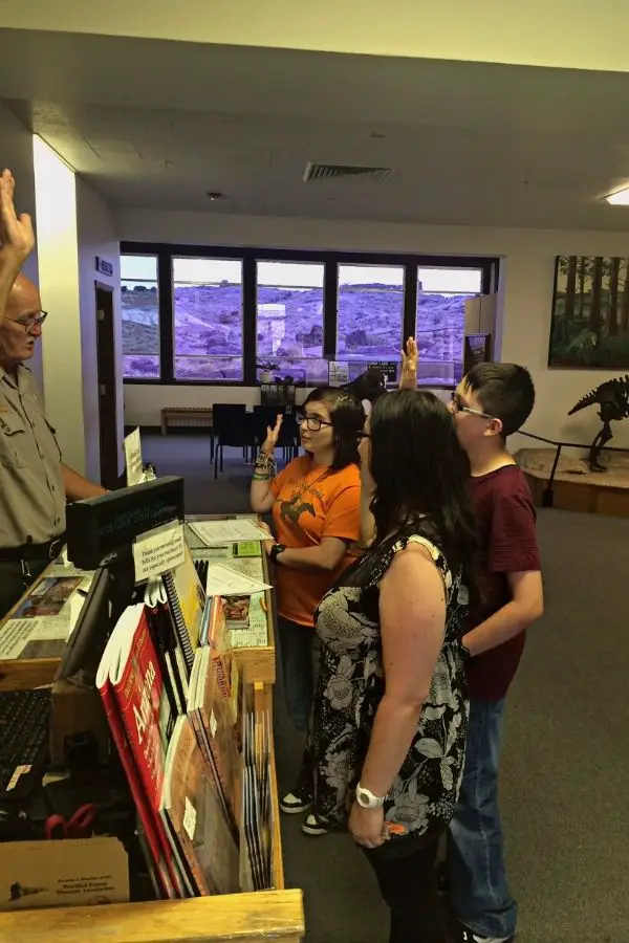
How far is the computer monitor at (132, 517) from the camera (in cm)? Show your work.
Opposite edges: (65, 541), (184, 506)
True span parallel to the image plane: about 15.3 cm
Span in the image = sqrt((184 - 65)^2 + (541 - 506)^2) = 124 px
Focal length: about 680 px
Depth = focal length * true span / span in the image = 680 * 15.3 / 124 = 83.9 cm
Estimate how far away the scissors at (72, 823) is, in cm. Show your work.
Opposite edges: (44, 824), (95, 819)
True span parallel to the image plane: about 5.7 cm
Span in the image = sqrt((95 - 44)^2 + (824 - 819)^2) = 51 px
Depth = focal length * true span / span in the image = 680 * 5.7 / 51 = 76.0 cm
